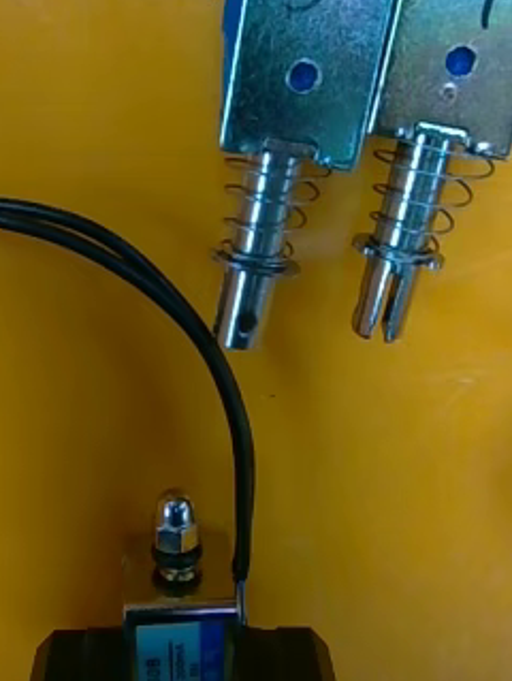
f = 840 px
Input: What is the Euclidean distance between the spot at x=459, y=355 and the spot at x=368, y=628 in millimeters?
Output: 40
Input: The spot at x=86, y=84 — depth in millimeters?
Output: 87
Input: The spot at x=449, y=82 is less than 120 millimetres from camera, true?
Output: yes
Input: Find the depth of the spot at x=368, y=628. Use millimeters.
Output: 115
Input: Where along the depth axis is the spot at x=459, y=355, counting from the camera in millimeters?
Output: 101
Input: Where along the depth axis is the spot at x=419, y=415, counting from the camera in millimeters?
Output: 104
Input: Please report the distance between the lens and the spot at x=94, y=590. Use millimeters.
Output: 111
Input: The spot at x=436, y=553 is how far from the camera in millimeters?
Output: 112
